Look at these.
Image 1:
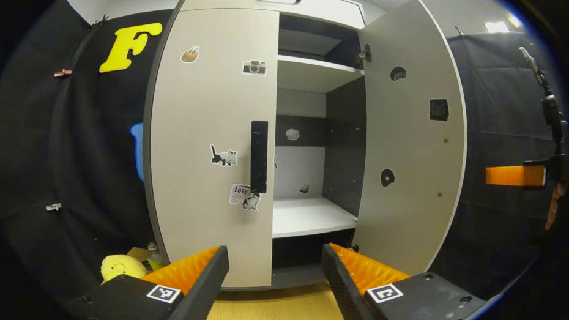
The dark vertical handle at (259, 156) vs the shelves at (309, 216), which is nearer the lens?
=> the dark vertical handle
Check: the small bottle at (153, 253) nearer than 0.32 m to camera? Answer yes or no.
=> no
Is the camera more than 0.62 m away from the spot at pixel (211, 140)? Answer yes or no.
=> no
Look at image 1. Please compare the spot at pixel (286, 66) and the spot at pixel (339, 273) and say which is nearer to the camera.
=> the spot at pixel (339, 273)
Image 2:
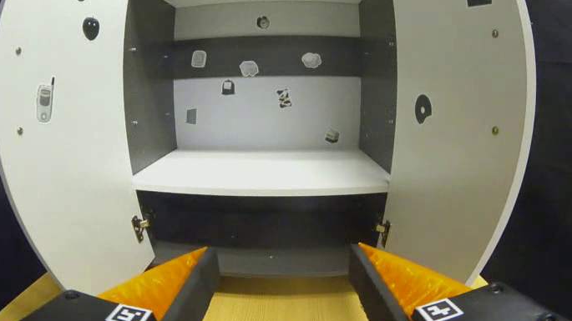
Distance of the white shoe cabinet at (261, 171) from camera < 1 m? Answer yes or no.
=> yes
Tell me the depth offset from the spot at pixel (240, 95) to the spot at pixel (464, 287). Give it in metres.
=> -0.571 m
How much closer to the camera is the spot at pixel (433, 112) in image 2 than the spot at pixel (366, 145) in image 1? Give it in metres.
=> 0.150 m
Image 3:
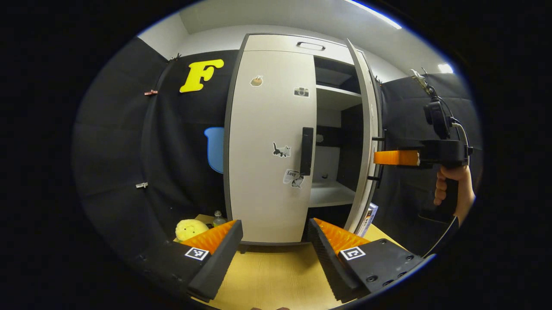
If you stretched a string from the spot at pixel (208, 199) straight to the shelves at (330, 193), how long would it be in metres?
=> 0.711 m
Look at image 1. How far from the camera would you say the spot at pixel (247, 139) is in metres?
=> 0.368 m
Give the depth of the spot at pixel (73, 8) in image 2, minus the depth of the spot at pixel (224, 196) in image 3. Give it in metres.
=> -0.555 m
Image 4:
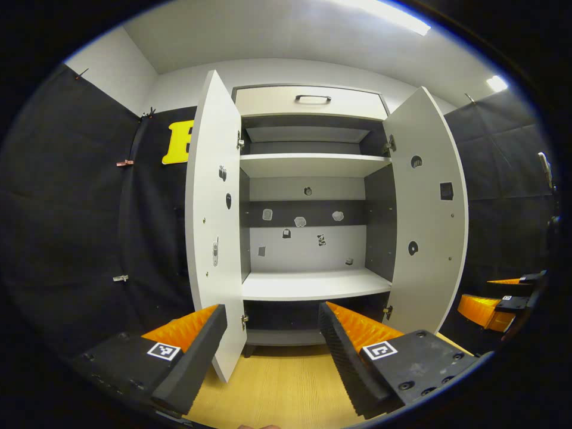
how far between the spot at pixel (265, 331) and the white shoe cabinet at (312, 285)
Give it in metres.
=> 0.273 m
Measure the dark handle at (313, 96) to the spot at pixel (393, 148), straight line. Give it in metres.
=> 0.317 m
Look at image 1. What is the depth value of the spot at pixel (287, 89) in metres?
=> 0.666 m
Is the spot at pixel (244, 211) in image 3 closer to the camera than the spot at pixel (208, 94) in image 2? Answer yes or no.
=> yes
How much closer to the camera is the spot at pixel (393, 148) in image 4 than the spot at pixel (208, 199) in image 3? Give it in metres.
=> 0.288 m
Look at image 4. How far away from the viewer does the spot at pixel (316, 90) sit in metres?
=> 0.521 m
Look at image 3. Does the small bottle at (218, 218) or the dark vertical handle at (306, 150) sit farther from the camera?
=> the small bottle
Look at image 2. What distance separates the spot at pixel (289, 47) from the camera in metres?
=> 0.617 m
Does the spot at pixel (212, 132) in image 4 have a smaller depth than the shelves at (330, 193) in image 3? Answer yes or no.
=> yes
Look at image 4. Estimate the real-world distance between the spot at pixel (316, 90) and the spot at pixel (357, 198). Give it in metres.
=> 0.530 m
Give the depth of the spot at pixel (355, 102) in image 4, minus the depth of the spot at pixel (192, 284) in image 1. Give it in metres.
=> 0.430 m
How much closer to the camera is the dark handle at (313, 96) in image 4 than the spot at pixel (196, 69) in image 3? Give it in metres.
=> 0.135 m
